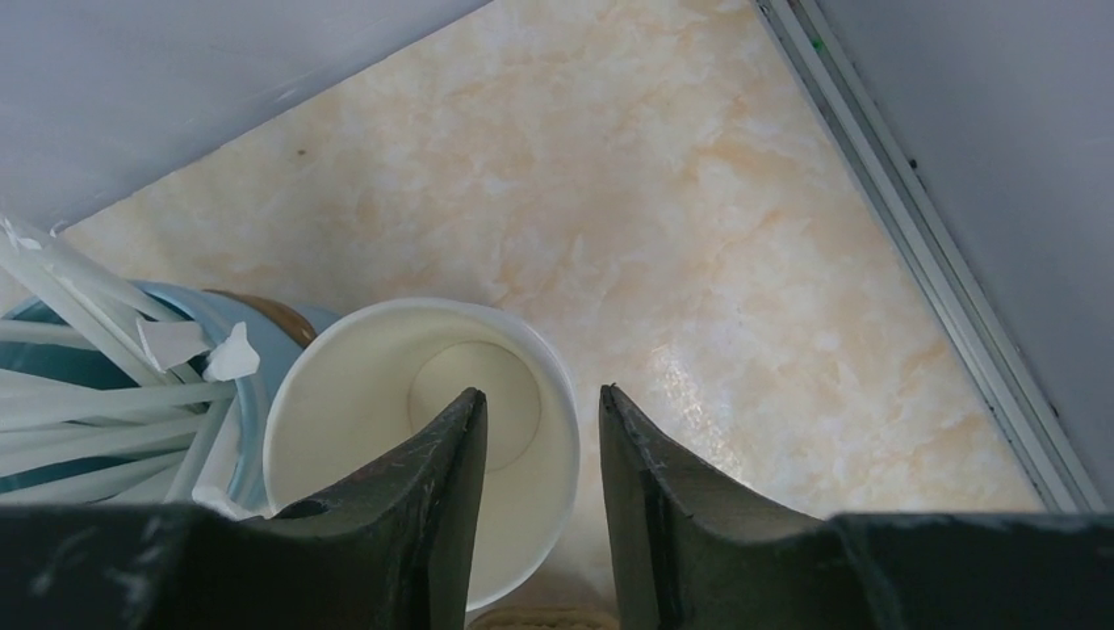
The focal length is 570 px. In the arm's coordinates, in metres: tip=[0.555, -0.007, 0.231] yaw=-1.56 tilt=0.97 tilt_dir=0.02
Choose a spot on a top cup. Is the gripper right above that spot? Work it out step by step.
Top cup: at (340, 407)
Spot straight below the gripper: (543, 395)
Gap right in the picture ~ -0.070 m
Gap up in the picture ~ -0.006 m
Picture right, in the arm's axes = (cos(yaw), sin(yaw)) = (cos(-1.56), sin(-1.56)) = (0.011, -1.000)
Picture up, in the arm's axes = (-sin(yaw), cos(yaw)) = (1.000, 0.011)
Move = gap right * picture right + gap up * picture up = -0.070 * (0.011, -1.000) + (-0.006) * (1.000, 0.011) = (-0.007, 0.070) m
Target = tip + move = (0.555, -0.007) + (-0.007, 0.070) = (0.548, 0.063) m
Length of the move = sqrt((-0.007)**2 + 0.070**2) = 0.070 m
Lined up (within 0.02 m)? 0.070 >= 0.02, so no
